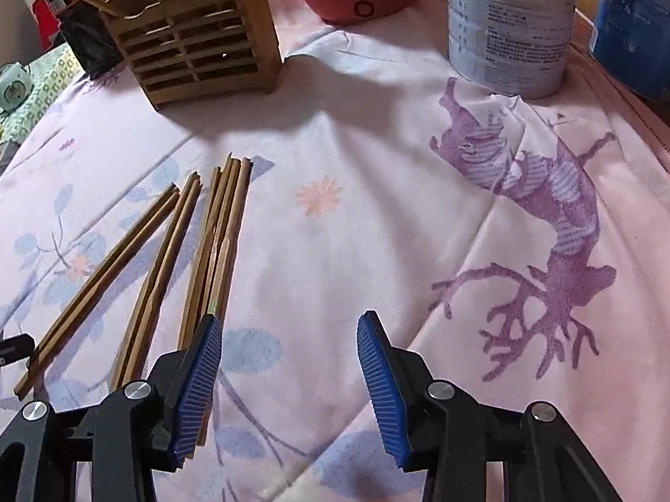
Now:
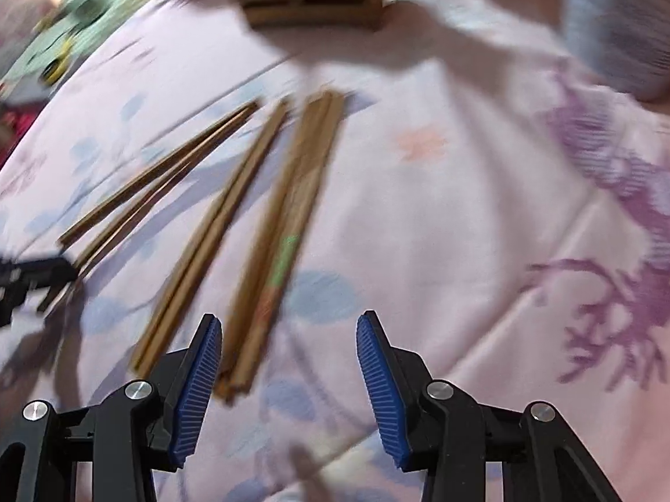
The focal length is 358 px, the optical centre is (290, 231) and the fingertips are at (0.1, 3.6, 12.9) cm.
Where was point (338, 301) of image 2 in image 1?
[261, 353]
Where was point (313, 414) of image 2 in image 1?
[262, 451]
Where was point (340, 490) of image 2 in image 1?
out of view
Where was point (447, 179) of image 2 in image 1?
[346, 224]
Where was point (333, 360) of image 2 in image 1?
[268, 403]
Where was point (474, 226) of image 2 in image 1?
[377, 261]
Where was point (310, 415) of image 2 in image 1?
[259, 452]
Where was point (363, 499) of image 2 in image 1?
out of view
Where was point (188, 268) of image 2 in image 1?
[133, 343]
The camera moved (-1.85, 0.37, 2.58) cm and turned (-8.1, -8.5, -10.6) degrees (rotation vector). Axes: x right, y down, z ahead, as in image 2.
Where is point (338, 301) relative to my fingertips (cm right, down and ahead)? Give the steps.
Match in image 1: (261, 353)
Lens distortion: too large to triangulate
Depth by eye ≈ 16.9 cm
Right of the camera = (x - centre x) × depth / focal length = (338 - 290) × 16.9 / 358 = 2.3 cm
Down from the camera = (y - centre y) × depth / focal length = (301 - 231) × 16.9 / 358 = 3.3 cm
From the fingertips = (right, down, depth) - fingertips = (2.3, 3.3, 16.9) - (0.1, 3.6, 12.9) = (2.2, -0.3, 4.0) cm
Between the fingers? no
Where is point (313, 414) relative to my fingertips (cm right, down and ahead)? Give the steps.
Match in image 1: (262, 451)
Lens distortion: too large to triangulate
Depth by eye ≈ 14.4 cm
Right of the camera ≈ 1.1 cm
Down from the camera ≈ 8.1 cm
From the fingertips = (right, down, depth) - fingertips = (1.1, 8.1, 14.4) - (0.1, 3.6, 12.9) = (1.0, 4.5, 1.5) cm
Between the fingers? no
